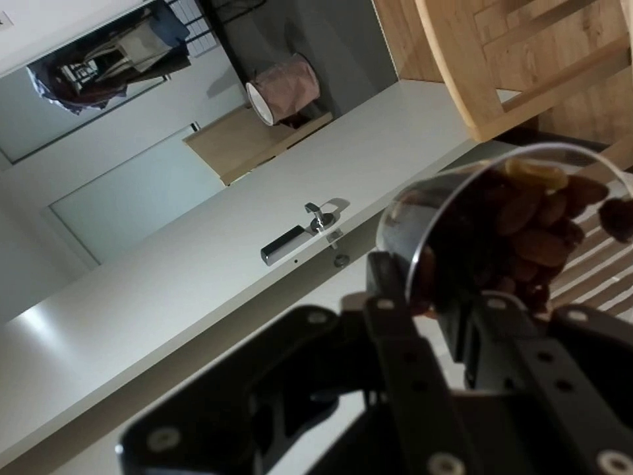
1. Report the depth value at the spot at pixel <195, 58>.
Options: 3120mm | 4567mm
4567mm
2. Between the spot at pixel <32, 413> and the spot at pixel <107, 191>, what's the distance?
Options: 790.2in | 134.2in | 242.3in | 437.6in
134.2in
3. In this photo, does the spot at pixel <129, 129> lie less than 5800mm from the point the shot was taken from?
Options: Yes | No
Yes
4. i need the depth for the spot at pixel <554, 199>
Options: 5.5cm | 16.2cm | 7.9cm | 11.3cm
16.2cm
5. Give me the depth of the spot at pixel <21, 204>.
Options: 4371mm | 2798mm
4371mm
